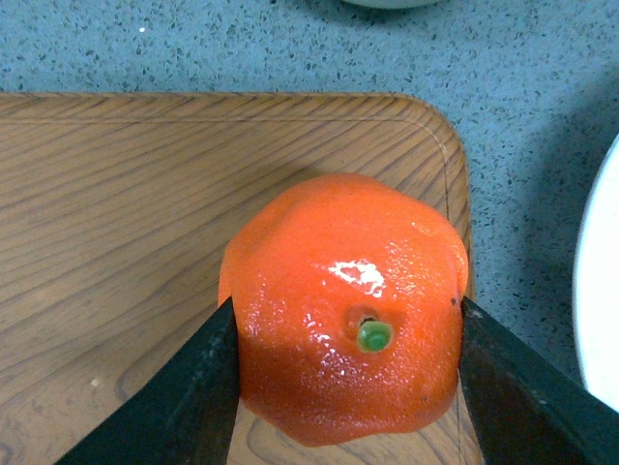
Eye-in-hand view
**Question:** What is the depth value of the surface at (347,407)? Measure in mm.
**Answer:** Roughly 84 mm from the viewpoint.

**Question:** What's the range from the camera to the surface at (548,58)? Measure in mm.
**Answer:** It's about 182 mm away.

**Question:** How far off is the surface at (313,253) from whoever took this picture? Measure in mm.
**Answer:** Roughly 83 mm.

